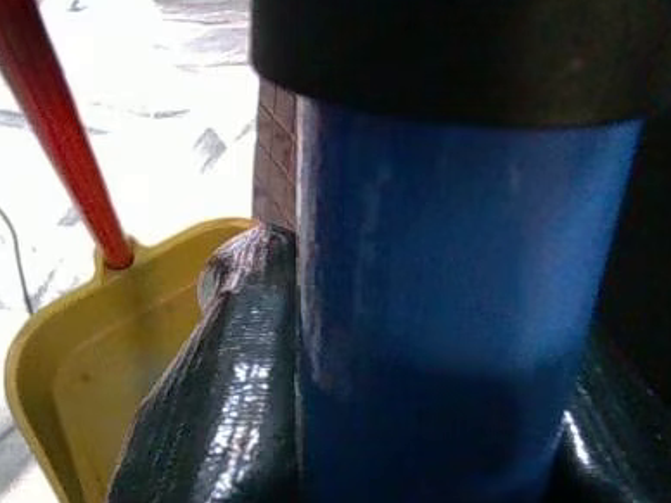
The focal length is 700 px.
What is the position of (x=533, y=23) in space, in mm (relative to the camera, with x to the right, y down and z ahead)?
(15, -18, 54)

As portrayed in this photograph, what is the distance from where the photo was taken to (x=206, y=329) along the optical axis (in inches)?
2.81

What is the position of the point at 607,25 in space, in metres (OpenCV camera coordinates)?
(0.021, -0.018, 0.055)

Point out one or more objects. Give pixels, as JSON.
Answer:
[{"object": "upright blue broom handle", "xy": [453, 336]}, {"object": "dustpan", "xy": [99, 369]}]

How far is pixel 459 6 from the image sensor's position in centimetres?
5.3

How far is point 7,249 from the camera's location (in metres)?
1.229

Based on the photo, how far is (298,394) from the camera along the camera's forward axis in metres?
0.062

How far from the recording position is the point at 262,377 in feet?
0.207

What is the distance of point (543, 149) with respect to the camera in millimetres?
58

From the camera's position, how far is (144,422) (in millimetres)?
65

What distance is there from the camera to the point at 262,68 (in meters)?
0.065
